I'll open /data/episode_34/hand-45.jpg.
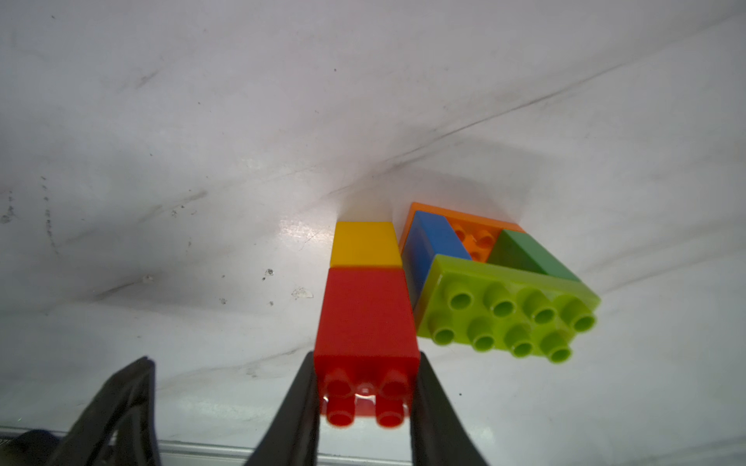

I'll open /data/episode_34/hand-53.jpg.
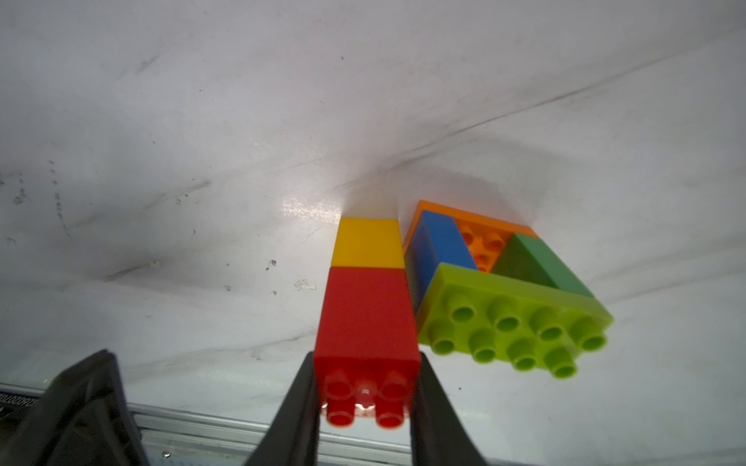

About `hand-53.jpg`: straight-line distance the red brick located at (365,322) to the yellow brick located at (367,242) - 1.7 inches
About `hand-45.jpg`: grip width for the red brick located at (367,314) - 1.2 inches
